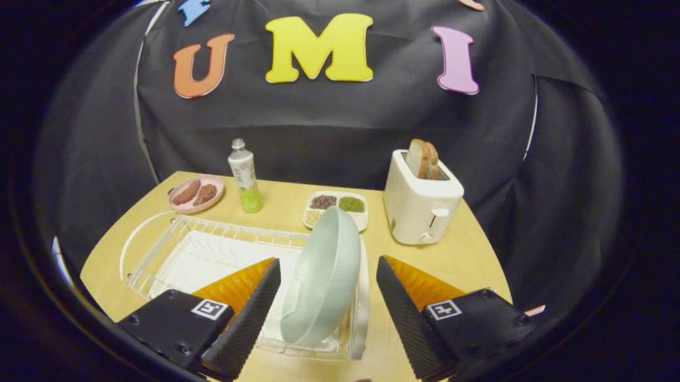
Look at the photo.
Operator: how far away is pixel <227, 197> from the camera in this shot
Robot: I'd say 571 millimeters.
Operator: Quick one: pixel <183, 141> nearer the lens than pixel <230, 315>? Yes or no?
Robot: No.
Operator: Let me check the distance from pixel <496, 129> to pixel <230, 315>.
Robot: approx 891 millimeters
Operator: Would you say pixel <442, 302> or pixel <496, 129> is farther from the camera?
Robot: It's pixel <496, 129>.
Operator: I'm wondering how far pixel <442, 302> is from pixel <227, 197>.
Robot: My estimate is 650 millimeters.
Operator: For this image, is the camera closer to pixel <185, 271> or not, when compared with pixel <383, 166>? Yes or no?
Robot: Yes.
